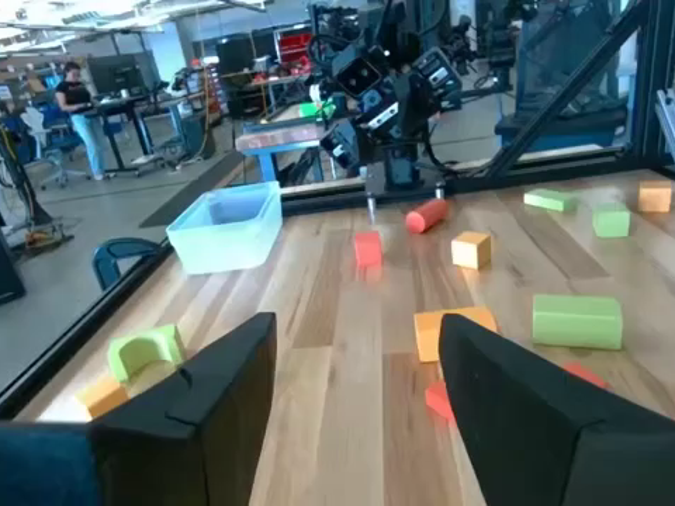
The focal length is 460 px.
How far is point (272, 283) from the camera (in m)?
0.546
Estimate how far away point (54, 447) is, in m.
0.035
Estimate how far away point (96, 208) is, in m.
4.619
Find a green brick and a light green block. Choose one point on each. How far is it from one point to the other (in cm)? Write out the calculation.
Green brick: pixel (611, 212), depth: about 49.2 cm
Light green block: pixel (577, 321), depth: about 33.8 cm
Difference in the image plane: about 15.6 cm
Depth difference = 49.2 - 33.8 = 15.4 cm
Total distance = sqrt(difference in the image plane^2 + depth difference^2) = sqrt(15.6^2 + 15.4^2) = 21.9 cm
